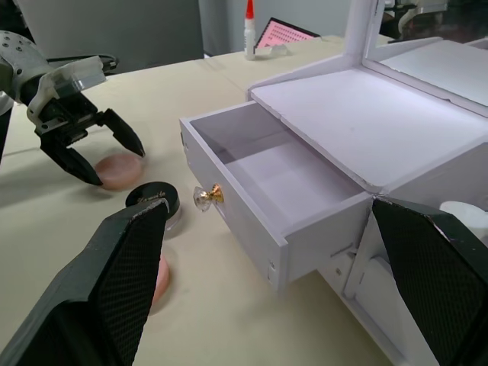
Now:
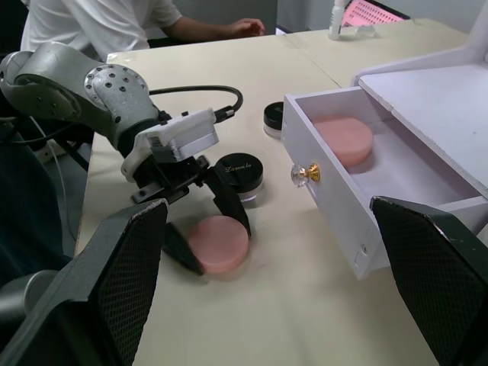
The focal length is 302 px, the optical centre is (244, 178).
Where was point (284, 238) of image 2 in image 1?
[206, 264]
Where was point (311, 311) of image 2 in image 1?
[236, 338]
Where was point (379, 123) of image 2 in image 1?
[283, 134]
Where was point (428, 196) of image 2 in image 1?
[329, 201]
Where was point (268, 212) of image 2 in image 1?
[188, 239]
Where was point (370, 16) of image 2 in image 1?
[286, 37]
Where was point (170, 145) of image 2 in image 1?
moved
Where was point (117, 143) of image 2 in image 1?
moved
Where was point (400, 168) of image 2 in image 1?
[301, 174]
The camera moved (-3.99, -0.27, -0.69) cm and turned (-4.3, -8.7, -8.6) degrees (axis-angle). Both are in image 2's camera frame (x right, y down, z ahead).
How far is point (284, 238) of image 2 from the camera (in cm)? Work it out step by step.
Match in image 1: (206, 264)
Lens distortion: small
Corrected for the turn = (206, 264) rotated by (4.3, 8.7, 8.6) degrees = (242, 236)
Disparity in x = 242 − 284 = -42 px
Pixels from centre = 242 − 244 = -2 px
Depth = (focal length × move right − pixels from centre × move ahead) / disparity = (302 × (-3.99) − (-2) × (-0.69)) / (-42) = (-1204.98 − 1.38) / (-42) = -1206.36 / (-42) = 28.7 cm
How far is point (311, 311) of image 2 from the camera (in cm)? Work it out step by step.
Match in image 1: (236, 338)
Lens distortion: small
Corrected for the turn = (236, 338) rotated by (4.3, 8.7, 8.6) degrees = (260, 311)
Disparity in x = 260 − 311 = -51 px
Pixels from centre = 260 − 244 = 16 px
Depth = (focal length × move right − pixels from centre × move ahead) / disparity = (302 × (-3.99) − 16 × (-0.69)) / (-51) = (-1204.98 − (-11.04)) / (-51) = -1193.94 / (-51) = 23.4 cm
